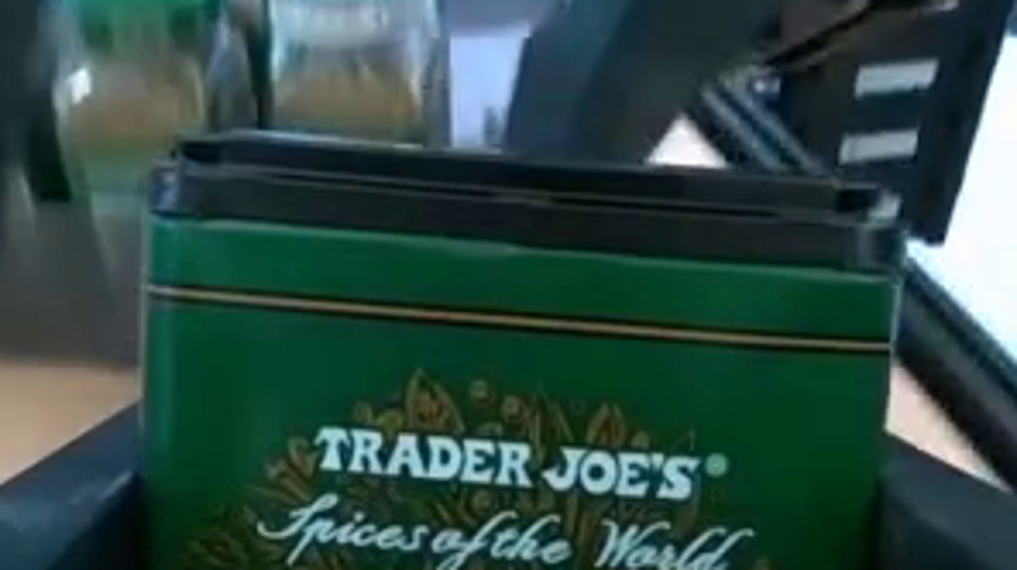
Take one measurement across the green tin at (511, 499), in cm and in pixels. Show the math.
Real size ≈ 5.3 cm
Edge pixels: (149, 499), (870, 499)
Size in pixels = 870 - 149 = 721 px
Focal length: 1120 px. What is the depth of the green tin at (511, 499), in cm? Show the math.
Distance from the camera = focal length · real size / size in pixels = 1120 · 5.3 / 721 = 8.2 cm
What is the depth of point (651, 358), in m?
0.080
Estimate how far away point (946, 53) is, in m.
0.576
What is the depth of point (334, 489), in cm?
8.0
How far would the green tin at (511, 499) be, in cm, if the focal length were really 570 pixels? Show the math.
Distance from the camera = focal length · real size / size in pixels = 570 · 5.3 / 721 = 4.2 cm
